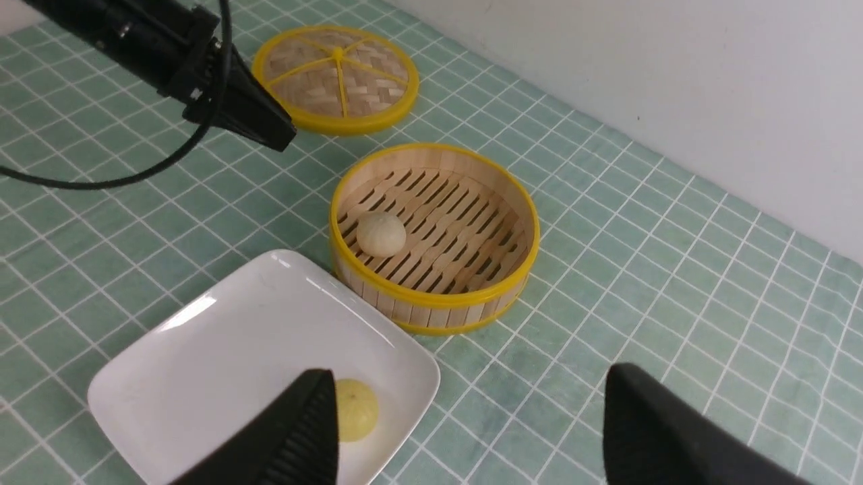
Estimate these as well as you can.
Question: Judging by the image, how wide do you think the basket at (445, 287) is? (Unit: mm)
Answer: About 227 millimetres

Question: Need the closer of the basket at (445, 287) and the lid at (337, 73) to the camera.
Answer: The basket

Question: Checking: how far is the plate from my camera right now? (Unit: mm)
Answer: About 607 millimetres

